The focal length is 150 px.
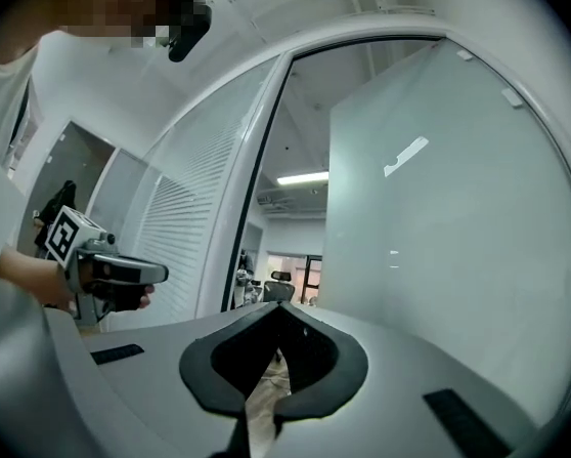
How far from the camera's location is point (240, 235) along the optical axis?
355 mm

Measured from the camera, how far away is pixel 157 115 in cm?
148.8

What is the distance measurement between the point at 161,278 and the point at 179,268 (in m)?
0.26

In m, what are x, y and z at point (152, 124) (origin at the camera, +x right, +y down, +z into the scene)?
(-1.868, -1.502, 1.489)

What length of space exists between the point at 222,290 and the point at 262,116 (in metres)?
0.54

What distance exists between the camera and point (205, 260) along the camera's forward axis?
31.5cm

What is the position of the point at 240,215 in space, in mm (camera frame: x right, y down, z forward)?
(-106, -32, 358)

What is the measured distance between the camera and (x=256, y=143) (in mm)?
411

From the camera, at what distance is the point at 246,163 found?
15.19 inches

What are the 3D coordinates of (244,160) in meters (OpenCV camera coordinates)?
(-0.110, -0.185, 0.384)

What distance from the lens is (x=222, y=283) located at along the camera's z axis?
31.3 centimetres

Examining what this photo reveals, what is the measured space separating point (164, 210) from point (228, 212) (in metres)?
0.44

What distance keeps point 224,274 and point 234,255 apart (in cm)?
4.8

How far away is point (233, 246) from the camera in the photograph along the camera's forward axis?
340mm

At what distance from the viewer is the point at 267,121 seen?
1.463 ft

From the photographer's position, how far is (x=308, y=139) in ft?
7.66
